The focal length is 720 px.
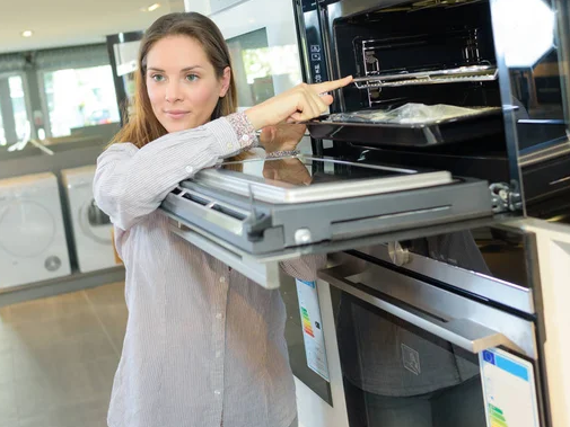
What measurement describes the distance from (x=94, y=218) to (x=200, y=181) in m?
4.03

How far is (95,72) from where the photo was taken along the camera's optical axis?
205 inches

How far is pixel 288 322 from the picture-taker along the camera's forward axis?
5.57 ft

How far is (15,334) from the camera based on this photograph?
396cm

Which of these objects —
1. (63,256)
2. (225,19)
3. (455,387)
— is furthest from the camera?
(63,256)

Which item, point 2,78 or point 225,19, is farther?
point 2,78

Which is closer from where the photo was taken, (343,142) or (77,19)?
(343,142)

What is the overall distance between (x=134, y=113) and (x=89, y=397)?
2.02 m

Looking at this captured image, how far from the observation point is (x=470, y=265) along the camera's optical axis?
0.94 metres

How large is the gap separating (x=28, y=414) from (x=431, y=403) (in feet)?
7.40

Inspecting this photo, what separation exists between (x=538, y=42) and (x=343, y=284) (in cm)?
52

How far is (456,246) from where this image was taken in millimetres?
970

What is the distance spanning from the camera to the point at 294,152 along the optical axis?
1272mm

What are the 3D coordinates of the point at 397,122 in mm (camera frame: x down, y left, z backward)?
(-117, -144, -913)

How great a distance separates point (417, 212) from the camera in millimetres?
748

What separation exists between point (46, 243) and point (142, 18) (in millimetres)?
1998

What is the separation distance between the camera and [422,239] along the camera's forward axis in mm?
1031

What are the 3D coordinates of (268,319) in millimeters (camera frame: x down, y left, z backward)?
(188, 30, -1269)

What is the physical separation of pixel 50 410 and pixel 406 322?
88.5 inches

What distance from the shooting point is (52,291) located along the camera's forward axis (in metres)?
4.71

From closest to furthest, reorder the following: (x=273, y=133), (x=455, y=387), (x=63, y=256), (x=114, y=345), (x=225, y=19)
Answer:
(x=455, y=387) < (x=273, y=133) < (x=225, y=19) < (x=114, y=345) < (x=63, y=256)

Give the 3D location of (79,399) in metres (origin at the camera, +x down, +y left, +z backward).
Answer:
(0.78, 0.86, -3.02)
